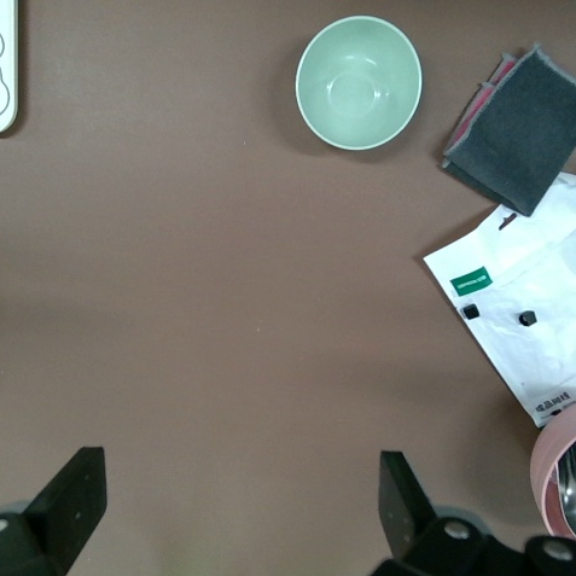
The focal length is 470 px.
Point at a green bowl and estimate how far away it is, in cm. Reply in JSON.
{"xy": [359, 77], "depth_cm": 48.1}
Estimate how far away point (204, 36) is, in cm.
48.9
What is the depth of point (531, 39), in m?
0.479
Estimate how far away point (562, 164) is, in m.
0.497
